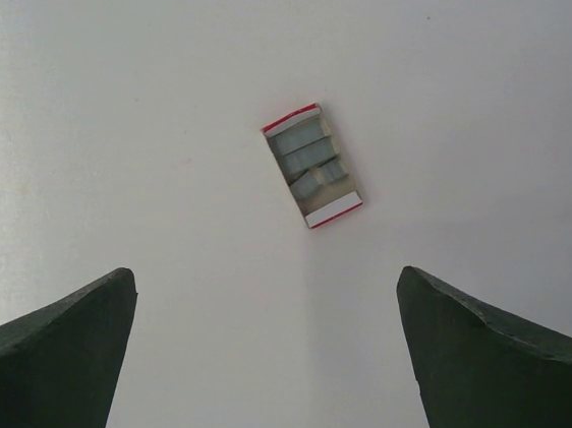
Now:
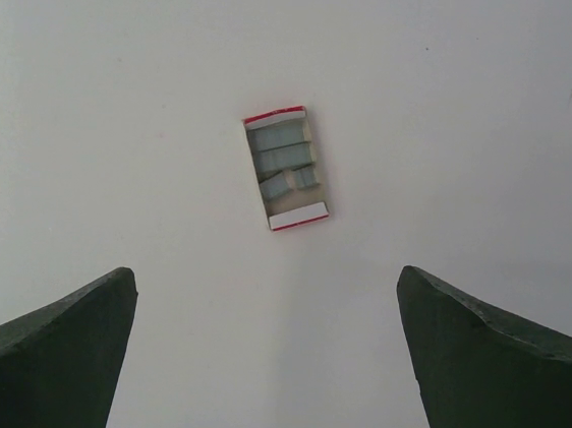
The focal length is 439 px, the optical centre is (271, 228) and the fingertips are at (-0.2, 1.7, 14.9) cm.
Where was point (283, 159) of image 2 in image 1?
[307, 158]
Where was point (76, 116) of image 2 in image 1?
[109, 159]
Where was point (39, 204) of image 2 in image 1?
[92, 247]
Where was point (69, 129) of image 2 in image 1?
[105, 172]
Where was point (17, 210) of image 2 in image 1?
[75, 257]
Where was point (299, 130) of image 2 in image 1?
[318, 127]
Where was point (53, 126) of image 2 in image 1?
[91, 173]
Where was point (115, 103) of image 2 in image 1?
[142, 138]
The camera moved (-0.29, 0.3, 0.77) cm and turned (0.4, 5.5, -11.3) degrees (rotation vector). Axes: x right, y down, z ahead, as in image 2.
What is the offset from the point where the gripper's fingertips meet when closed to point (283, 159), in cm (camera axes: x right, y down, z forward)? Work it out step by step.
Match in image 1: (307, 158)
Lens distortion: small
Without the rotation = (307, 158) rotated by (-0.4, -5.5, 11.3) degrees = (278, 166)
Parallax in y = 166 - 159 = 7 px, too small to triangulate
Estimated depth ≈ 26.5 cm
Right of the camera = (x - centre x) · depth / focal length = (283 - 271) · 26.5 / 439 = 0.7 cm
Down from the camera = (y - centre y) · depth / focal length = (159 - 228) · 26.5 / 439 = -4.2 cm
Offset = (right, down, depth) - fingertips = (0.7, -4.2, 26.5) - (-0.2, 1.7, 14.9) = (0.9, -5.9, 11.6) cm
Is that point where the fingertips would close? no
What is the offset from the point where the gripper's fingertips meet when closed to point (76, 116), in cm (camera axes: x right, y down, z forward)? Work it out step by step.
Match in image 1: (109, 159)
Lens distortion: small
Without the rotation = (109, 159) rotated by (-0.4, -5.5, 11.3) degrees = (77, 124)
Parallax in y = 124 - 116 = 8 px, too small to triangulate
Estimated depth ≈ 23.8 cm
Right of the camera = (x - centre x) · depth / focal length = (76 - 271) · 23.8 / 439 = -10.6 cm
Down from the camera = (y - centre y) · depth / focal length = (116 - 228) · 23.8 / 439 = -6.1 cm
Offset = (right, down, depth) - fingertips = (-10.6, -6.1, 23.8) - (-0.2, 1.7, 14.9) = (-10.4, -7.8, 8.9) cm
Is that point where the fingertips would close? no
